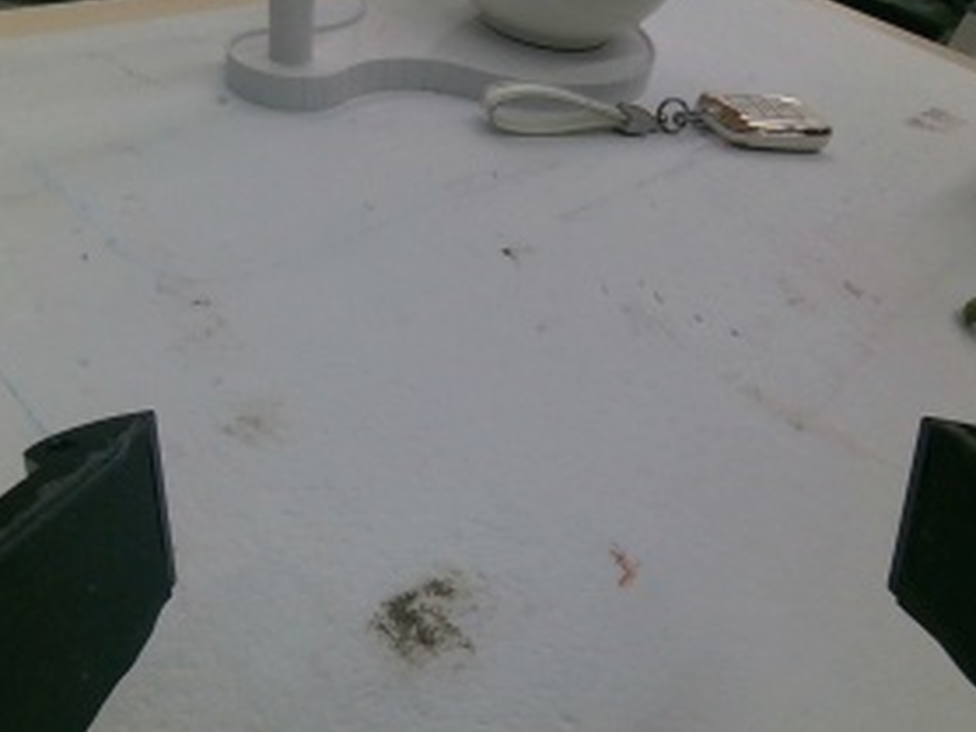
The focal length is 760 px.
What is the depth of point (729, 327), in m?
0.28
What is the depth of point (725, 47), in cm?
50.6
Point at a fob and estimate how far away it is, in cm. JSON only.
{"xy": [757, 120], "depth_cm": 38.6}
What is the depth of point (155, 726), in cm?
15.4
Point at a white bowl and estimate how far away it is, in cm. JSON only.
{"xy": [550, 22], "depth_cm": 38.4}
